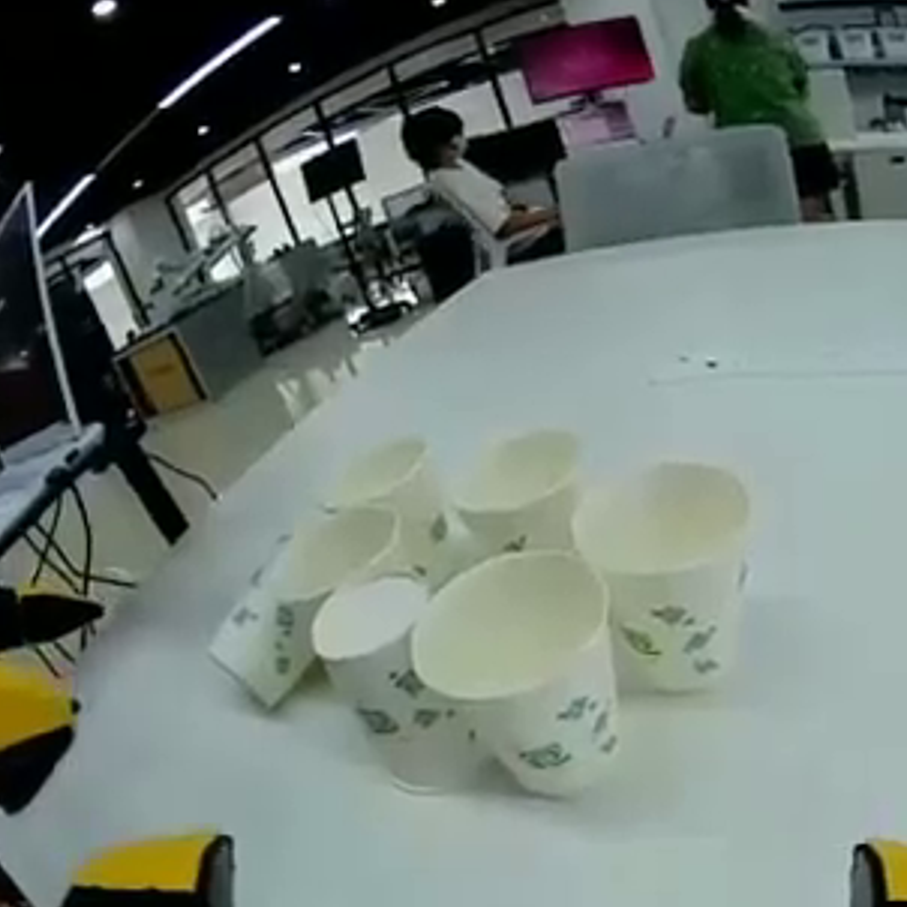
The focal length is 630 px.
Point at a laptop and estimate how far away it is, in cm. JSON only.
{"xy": [43, 445], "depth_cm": 47.1}
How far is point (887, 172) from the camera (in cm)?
186.9
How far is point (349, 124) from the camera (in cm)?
391.9
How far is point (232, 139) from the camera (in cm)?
403.9
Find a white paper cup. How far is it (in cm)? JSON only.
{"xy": [512, 641], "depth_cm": 23.0}
